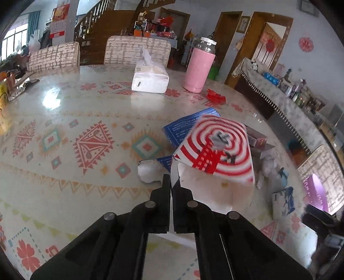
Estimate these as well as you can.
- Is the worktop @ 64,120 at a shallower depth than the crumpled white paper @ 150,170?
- no
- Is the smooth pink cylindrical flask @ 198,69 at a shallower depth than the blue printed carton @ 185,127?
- no
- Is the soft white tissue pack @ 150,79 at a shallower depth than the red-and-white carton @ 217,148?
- no
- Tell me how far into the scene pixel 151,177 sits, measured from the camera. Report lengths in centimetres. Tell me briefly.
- Pixel 151,177 sits 16.4 cm from the camera.
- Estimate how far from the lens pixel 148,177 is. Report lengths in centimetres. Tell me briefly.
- Measured from the camera, pixel 148,177 is 16.3 cm away.
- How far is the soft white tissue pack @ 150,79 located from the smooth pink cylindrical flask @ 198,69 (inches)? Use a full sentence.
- From the soft white tissue pack @ 150,79 to the smooth pink cylindrical flask @ 198,69 it is 6.0 in.
